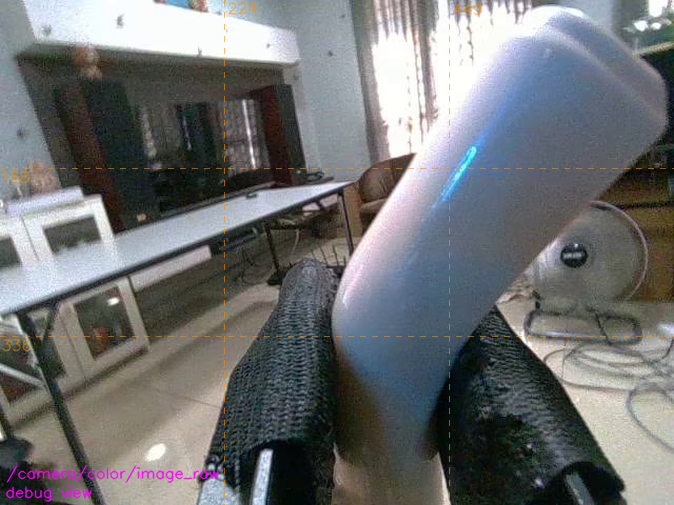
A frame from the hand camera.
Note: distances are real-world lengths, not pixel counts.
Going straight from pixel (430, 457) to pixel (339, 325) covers 29 mm.
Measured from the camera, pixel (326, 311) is 76 mm away.
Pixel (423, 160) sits 67 mm from the camera.
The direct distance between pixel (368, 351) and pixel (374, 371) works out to 3 mm.
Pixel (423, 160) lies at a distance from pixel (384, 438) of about 47 mm.
